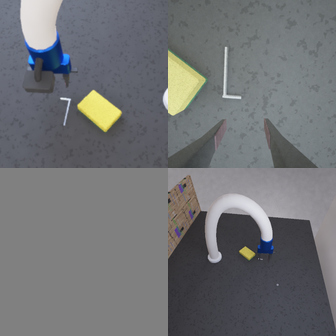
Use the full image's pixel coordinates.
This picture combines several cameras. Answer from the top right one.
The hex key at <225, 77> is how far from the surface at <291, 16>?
It's about 13.1 cm.
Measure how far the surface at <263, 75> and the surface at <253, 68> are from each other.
It comes to 1.9 cm.
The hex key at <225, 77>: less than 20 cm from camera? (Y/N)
Y
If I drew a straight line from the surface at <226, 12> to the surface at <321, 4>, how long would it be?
I get 13.5 cm.
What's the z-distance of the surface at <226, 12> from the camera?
Estimated at 12.4 cm.
